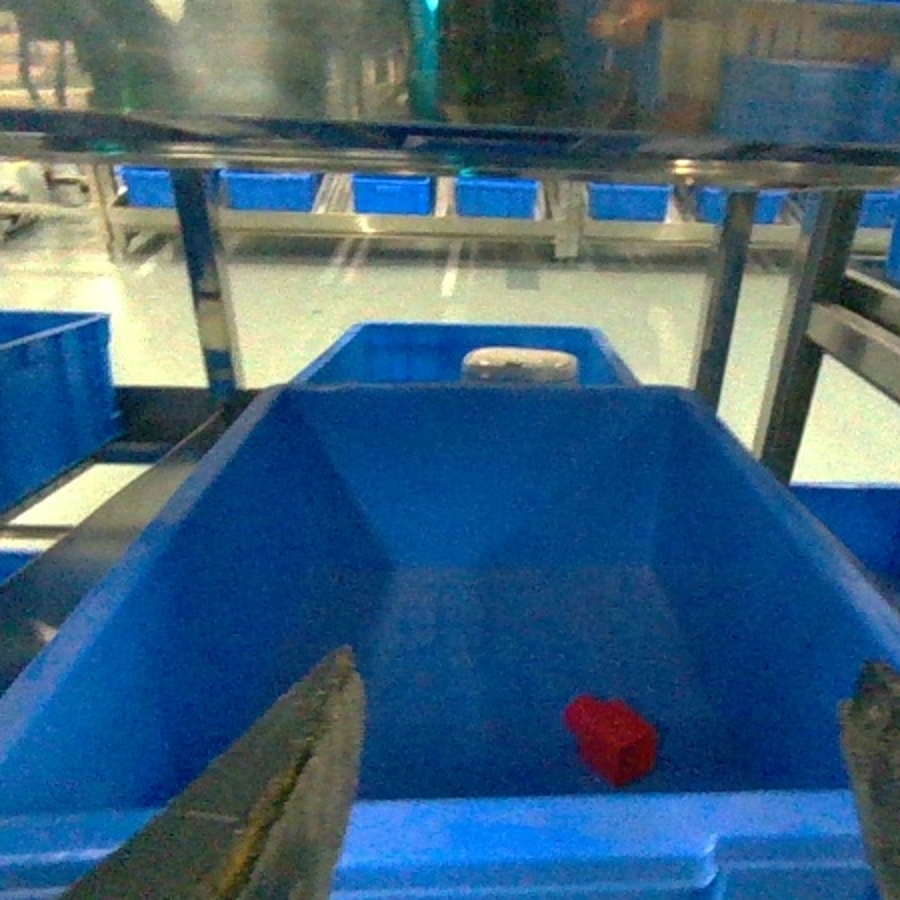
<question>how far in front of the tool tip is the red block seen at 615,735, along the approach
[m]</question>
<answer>0.264</answer>
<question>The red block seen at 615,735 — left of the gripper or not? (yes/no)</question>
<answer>No</answer>
